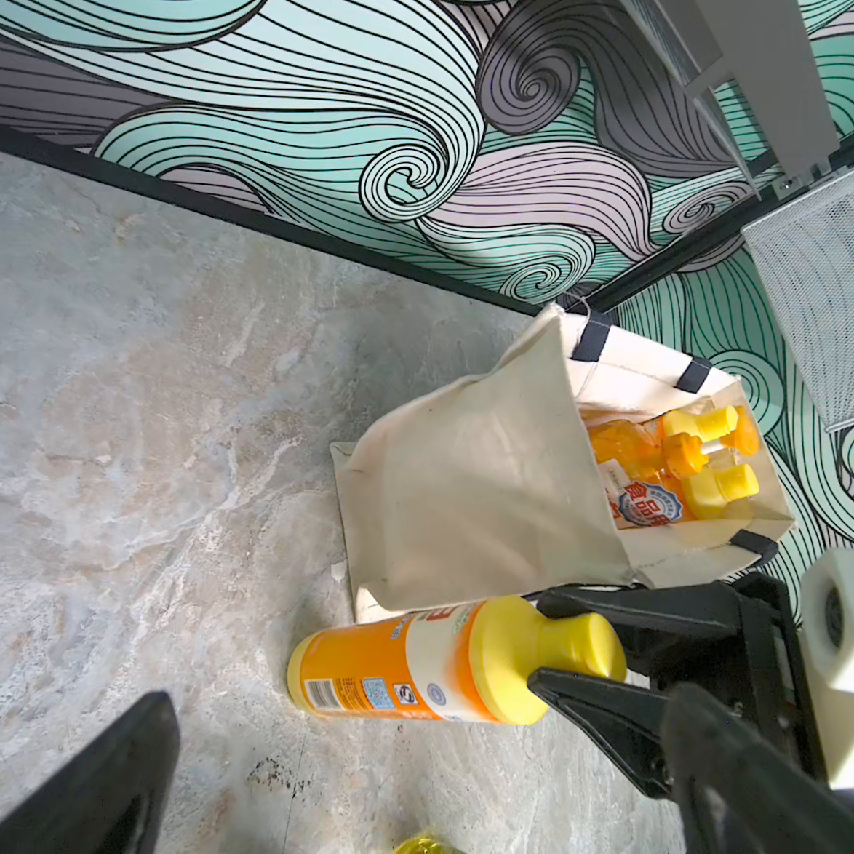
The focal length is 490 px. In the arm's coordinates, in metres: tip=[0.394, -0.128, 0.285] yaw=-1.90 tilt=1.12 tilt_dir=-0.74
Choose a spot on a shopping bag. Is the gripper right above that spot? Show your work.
Shopping bag: at (471, 473)
Where the gripper would land: (113, 713)
Error right in the image ≈ 0.144 m
Error up in the image ≈ 0.127 m
Image right, in the arm's axes = (cos(yaw), sin(yaw)) = (cos(-1.90), sin(-1.90)) = (-0.323, -0.946)
Image up, in the arm's axes = (-sin(yaw), cos(yaw)) = (0.946, -0.323)
Move = error right × image right + error up × image up = 0.144 × (-0.323, -0.946) + 0.127 × (0.946, -0.323) = (0.074, -0.177) m
Target = tip + move = (0.394, -0.128) + (0.074, -0.177) = (0.468, -0.305) m
Distance to move = √(0.074² + (-0.177)²) = 0.192 m
Lined up (within 0.02 m)? 0.192 ≥ 0.02, so no
